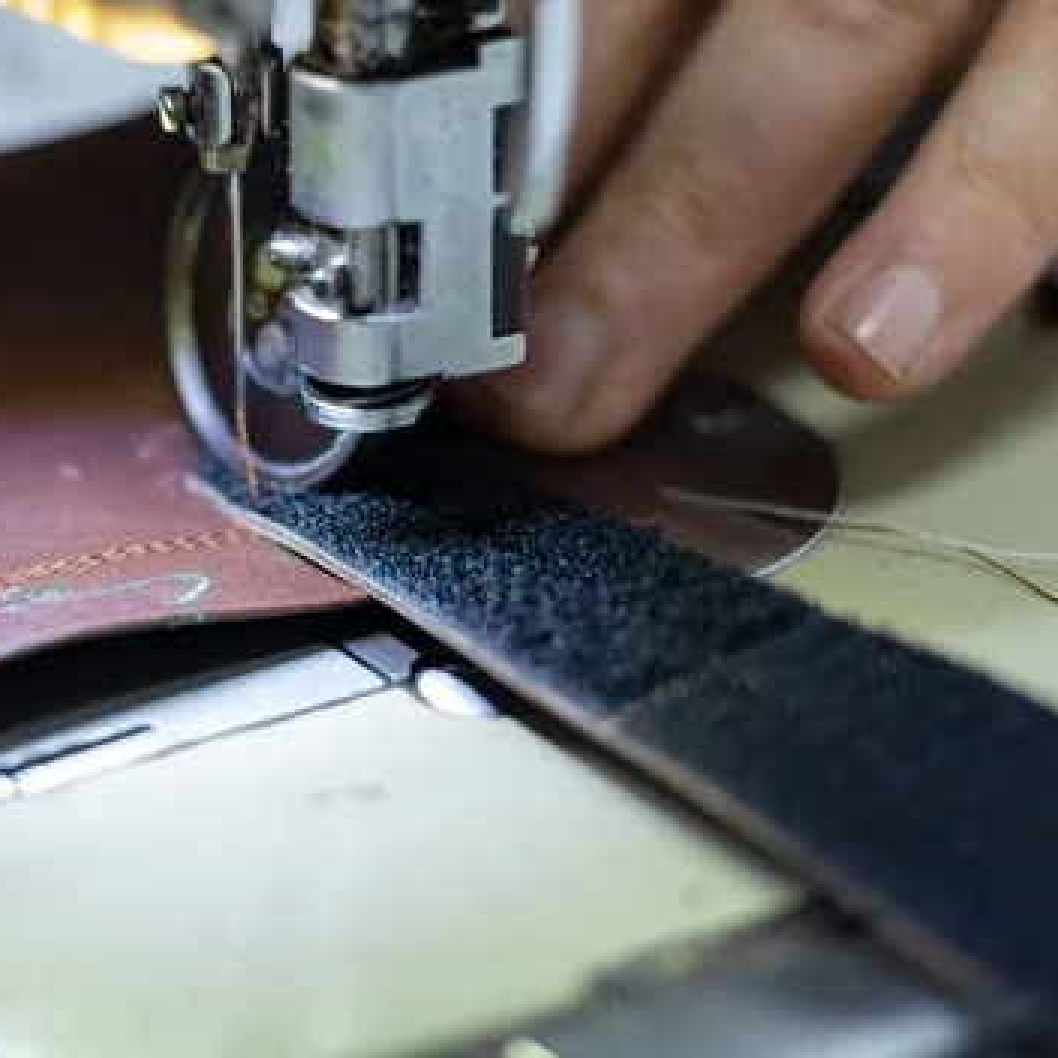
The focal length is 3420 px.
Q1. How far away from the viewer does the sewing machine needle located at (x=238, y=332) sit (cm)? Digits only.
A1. 28.5

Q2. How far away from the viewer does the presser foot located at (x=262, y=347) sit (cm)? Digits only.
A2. 28.7

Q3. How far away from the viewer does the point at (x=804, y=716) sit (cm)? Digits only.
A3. 24.0

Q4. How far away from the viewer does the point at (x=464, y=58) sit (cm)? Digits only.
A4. 24.8

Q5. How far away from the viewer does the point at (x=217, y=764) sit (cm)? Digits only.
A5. 25.0

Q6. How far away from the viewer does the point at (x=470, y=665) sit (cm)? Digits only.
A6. 26.1

